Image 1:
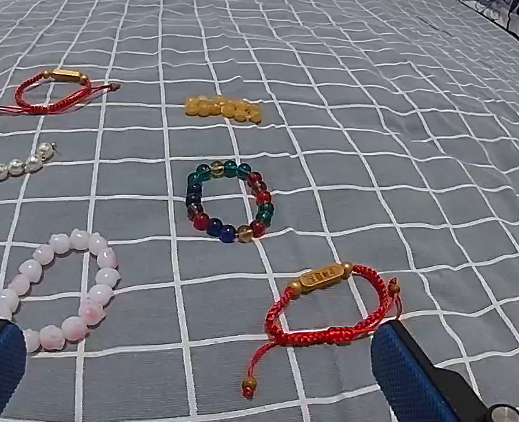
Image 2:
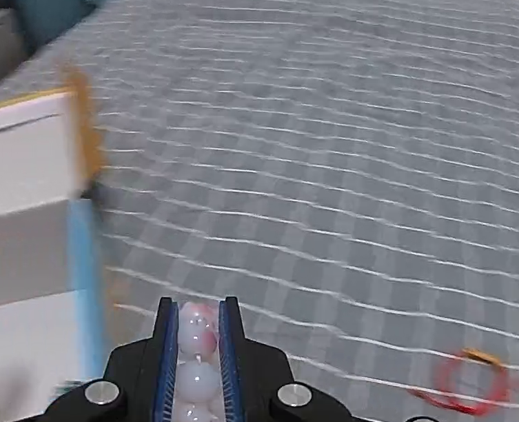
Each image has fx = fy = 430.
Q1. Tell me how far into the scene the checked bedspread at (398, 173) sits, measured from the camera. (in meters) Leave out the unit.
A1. 0.52

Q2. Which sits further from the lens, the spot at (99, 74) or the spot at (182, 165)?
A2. spot at (99, 74)

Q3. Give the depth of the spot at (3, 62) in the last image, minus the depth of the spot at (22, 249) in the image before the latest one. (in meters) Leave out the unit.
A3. 0.58

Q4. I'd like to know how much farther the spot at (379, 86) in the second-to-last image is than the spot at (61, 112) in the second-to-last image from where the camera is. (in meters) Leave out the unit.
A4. 0.11

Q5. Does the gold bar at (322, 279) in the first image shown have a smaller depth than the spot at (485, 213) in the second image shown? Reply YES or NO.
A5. YES

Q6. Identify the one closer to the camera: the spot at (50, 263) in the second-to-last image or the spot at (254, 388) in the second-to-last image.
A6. spot at (254, 388) in the second-to-last image

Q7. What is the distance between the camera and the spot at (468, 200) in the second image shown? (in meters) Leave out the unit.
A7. 0.48

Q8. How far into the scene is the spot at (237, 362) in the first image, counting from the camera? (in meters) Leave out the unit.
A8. 0.19

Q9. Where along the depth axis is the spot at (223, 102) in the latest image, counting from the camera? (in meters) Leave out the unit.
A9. 0.65

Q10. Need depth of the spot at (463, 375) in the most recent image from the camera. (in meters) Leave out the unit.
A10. 0.32

